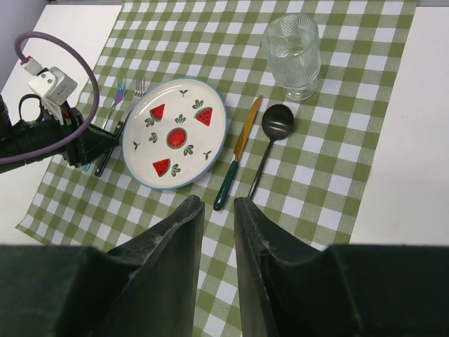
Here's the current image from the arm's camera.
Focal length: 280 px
Prompt: Determine whether the black spoon is within 50 cm of the end-effector fingertips.
(1) Yes
(2) No
Response: 1

Prompt: Is the yellow-bladed knife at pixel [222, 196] beyond where the jaws end up after a 27 cm advance along their pointing direction?
(1) Yes
(2) No
Response: 2

